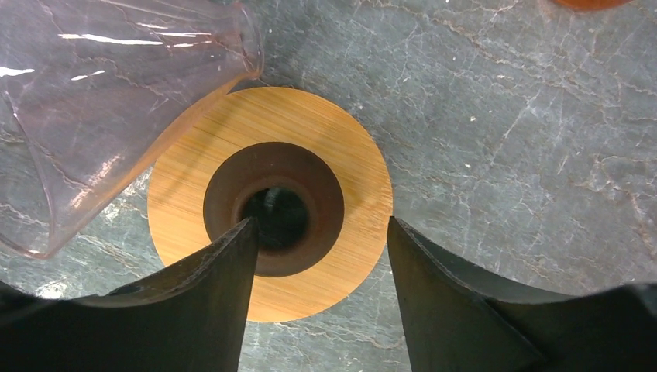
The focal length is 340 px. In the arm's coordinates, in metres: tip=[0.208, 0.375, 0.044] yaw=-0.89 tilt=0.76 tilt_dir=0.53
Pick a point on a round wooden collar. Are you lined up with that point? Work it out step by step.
Round wooden collar: at (259, 115)
Going straight down, the gripper lands at: (318, 219)
Gap right in the image ≈ -0.027 m
Gap up in the image ≈ 0.050 m
Image right, in the arm's axes = (cos(yaw), sin(yaw)) = (cos(-0.89), sin(-0.89)) = (0.629, -0.777)
Image up, in the arm's axes = (-sin(yaw), cos(yaw)) = (0.777, 0.629)
Move = gap right × image right + gap up × image up = -0.027 × (0.629, -0.777) + 0.050 × (0.777, 0.629) = (0.022, 0.052) m
Target = tip + move = (0.208, 0.375) + (0.022, 0.052) = (0.230, 0.427) m
Distance to move = √(0.022² + 0.052²) = 0.056 m
Lined up (within 0.02 m)? 0.056 ≥ 0.02, so no
